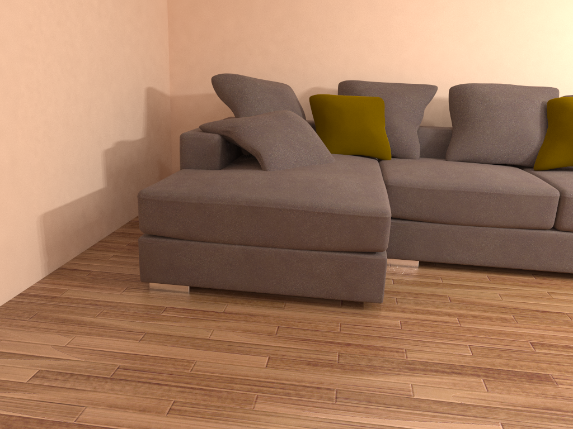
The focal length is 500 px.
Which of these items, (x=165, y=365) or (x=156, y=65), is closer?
(x=165, y=365)

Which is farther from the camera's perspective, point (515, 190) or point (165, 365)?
point (515, 190)

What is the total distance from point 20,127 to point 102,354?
1232 millimetres

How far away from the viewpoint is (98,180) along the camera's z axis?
3274mm

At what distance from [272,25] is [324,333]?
287 cm

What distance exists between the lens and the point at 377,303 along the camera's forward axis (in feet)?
8.47

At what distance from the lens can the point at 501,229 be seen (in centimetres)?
293

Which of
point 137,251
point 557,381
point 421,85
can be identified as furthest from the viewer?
point 421,85

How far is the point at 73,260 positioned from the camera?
3.01m

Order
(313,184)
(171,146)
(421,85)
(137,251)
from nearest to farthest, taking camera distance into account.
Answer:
(313,184) → (137,251) → (421,85) → (171,146)

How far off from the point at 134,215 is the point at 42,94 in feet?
4.61

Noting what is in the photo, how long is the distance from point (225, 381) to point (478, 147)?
2524 mm

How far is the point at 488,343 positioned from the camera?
2.24 meters

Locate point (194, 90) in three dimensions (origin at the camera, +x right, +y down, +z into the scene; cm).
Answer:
(-82, -110, 440)

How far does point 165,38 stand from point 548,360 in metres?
3.69

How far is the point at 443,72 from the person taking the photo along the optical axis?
4.08 meters

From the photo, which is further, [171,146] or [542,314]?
[171,146]

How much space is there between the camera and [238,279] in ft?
8.29

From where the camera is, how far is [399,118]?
145 inches

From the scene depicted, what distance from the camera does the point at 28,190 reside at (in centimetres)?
256

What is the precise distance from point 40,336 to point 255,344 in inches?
36.8

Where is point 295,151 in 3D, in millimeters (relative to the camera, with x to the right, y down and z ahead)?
(53, -382, 3008)

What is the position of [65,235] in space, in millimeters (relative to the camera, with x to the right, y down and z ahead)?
(-1305, 124, 2933)
